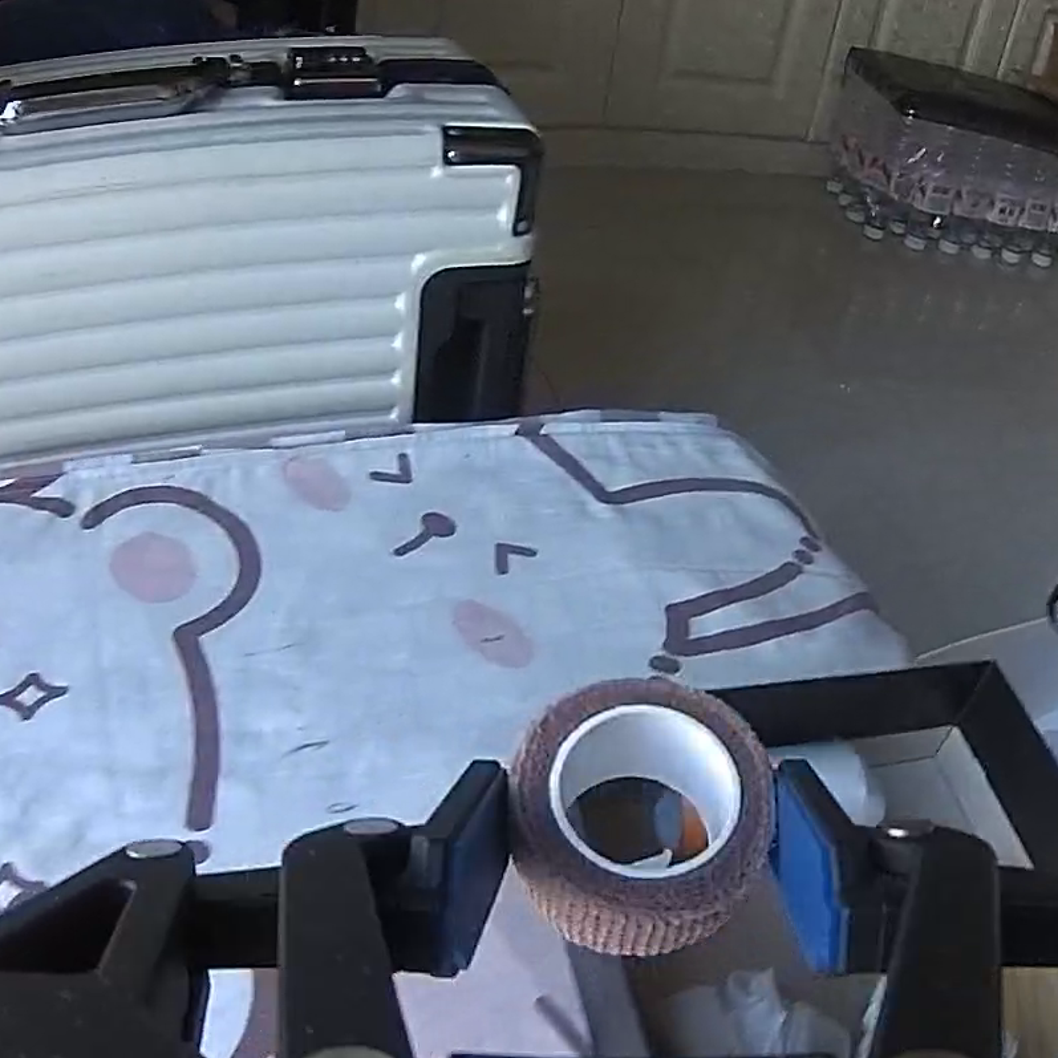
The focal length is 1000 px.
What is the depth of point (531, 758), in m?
0.143
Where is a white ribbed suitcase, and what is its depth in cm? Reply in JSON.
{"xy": [166, 247], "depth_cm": 43.3}
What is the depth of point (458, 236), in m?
0.497
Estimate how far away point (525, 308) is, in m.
0.557
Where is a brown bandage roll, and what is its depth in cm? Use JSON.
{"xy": [660, 733], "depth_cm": 14.9}
